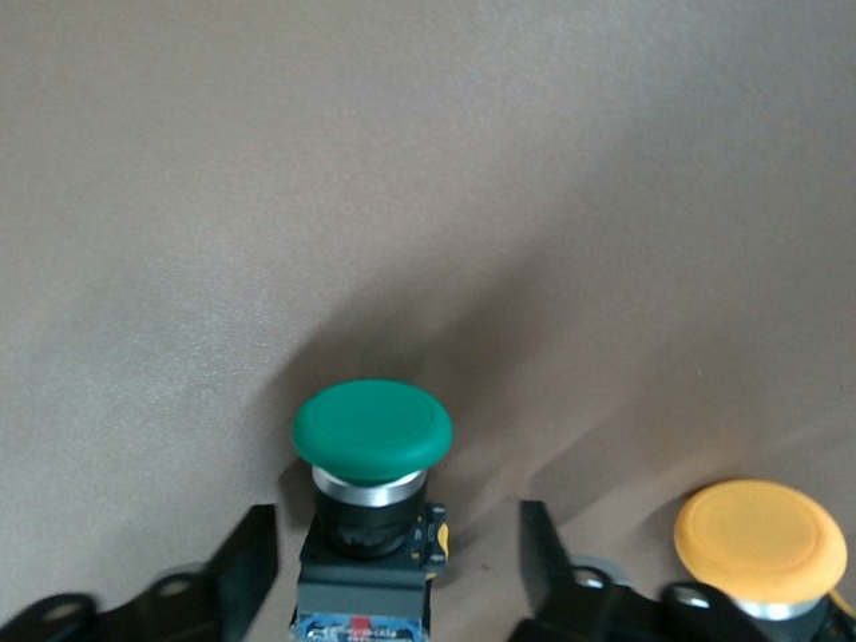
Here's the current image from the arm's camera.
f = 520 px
Q: Which object has less sideways clearance from the picture's left border, the yellow button at (753,538) or the green button at (372,431)?
A: The green button
Q: If a card slides sideways across the lens and the green button at (372,431) is still visible after the yellow button at (753,538) is hidden, which side did the card come from, left or right?
A: Right
